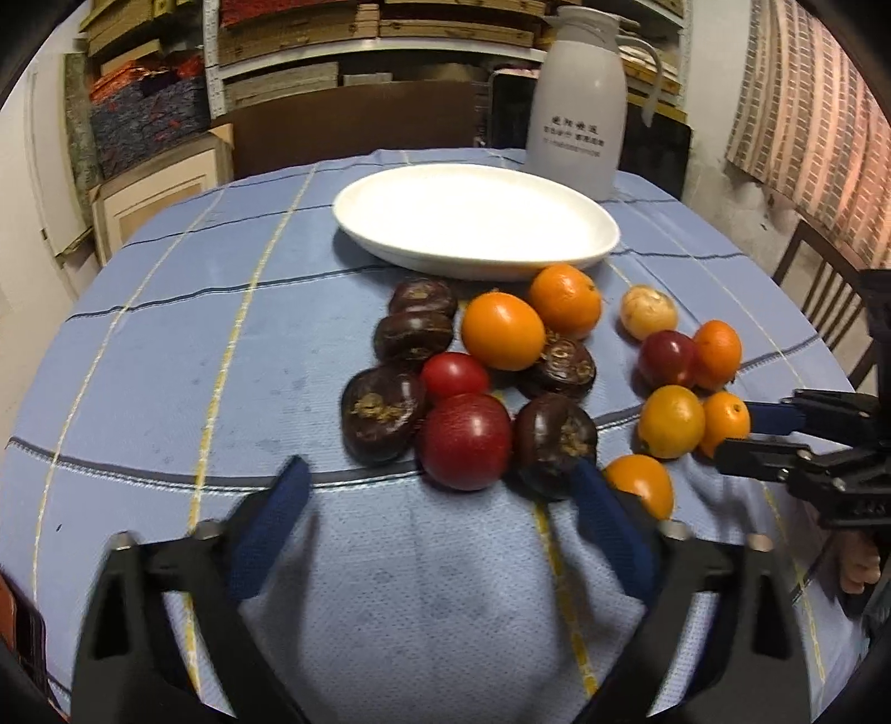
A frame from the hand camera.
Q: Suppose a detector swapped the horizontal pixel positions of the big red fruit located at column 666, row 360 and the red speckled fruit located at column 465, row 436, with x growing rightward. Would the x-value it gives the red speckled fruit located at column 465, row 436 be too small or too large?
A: Too large
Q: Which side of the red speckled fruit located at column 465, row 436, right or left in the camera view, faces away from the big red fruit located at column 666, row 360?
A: Left
